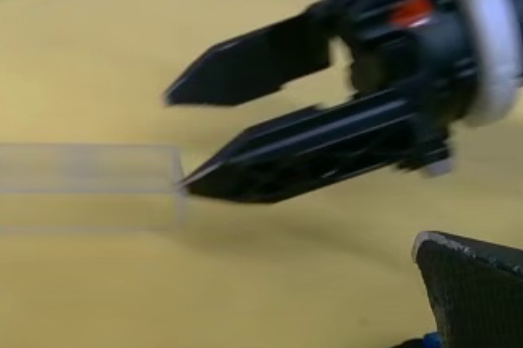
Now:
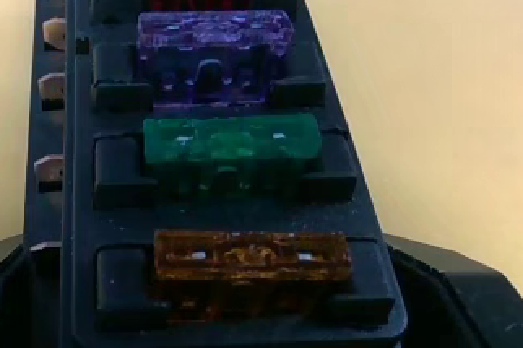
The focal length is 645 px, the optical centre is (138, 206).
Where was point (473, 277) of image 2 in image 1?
on the gripper
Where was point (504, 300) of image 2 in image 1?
on the gripper
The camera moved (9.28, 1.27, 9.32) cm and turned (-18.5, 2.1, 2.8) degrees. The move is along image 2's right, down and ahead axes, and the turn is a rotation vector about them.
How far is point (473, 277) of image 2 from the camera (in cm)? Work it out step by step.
In image 1: it moves with the camera, so can't triangulate
Depth ~ 7.2 cm
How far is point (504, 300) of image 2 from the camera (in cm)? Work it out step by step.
In image 1: it moves with the camera, so can't triangulate
Depth ~ 6.9 cm
